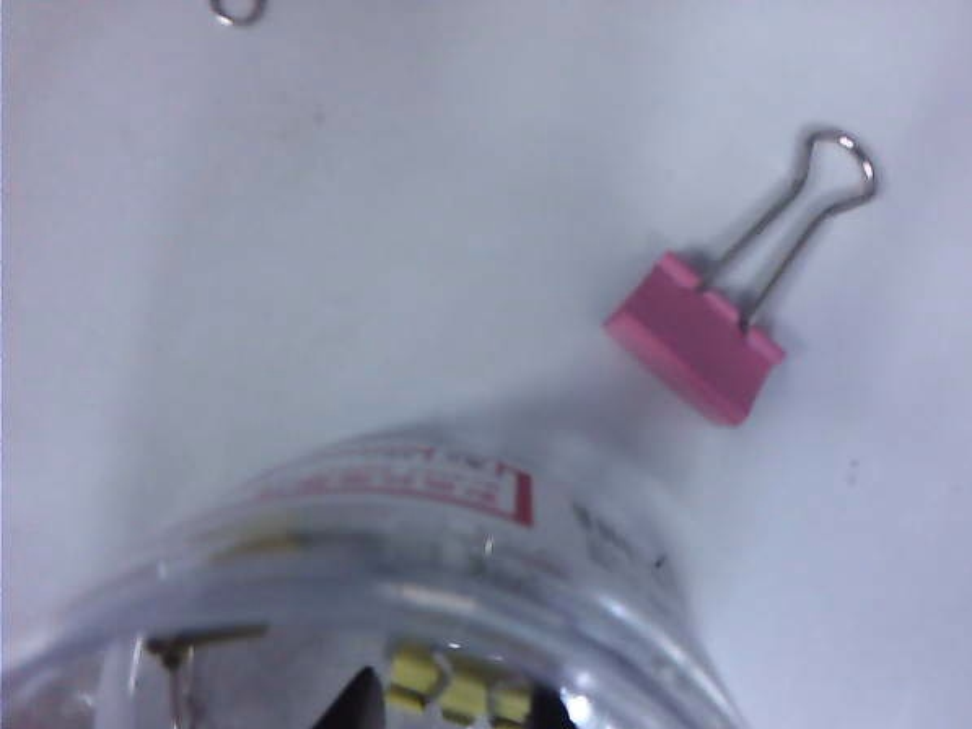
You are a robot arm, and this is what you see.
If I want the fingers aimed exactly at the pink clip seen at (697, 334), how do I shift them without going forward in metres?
right: 0.034 metres / up: 0.028 metres
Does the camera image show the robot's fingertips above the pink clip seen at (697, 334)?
no
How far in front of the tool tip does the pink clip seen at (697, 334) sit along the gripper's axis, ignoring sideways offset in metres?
0.042 metres
